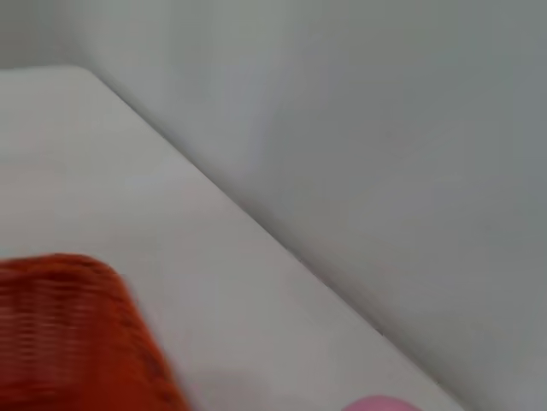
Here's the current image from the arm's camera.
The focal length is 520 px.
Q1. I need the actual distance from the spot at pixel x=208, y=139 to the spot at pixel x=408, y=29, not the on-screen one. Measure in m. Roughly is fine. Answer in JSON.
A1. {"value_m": 0.29}

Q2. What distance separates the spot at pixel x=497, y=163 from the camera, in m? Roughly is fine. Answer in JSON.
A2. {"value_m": 0.33}

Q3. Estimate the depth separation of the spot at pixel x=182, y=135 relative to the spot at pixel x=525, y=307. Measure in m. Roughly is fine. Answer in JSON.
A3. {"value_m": 0.29}

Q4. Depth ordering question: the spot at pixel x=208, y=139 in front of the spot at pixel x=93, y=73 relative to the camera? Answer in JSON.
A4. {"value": true}

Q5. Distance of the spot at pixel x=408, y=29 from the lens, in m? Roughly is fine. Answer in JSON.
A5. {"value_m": 0.36}

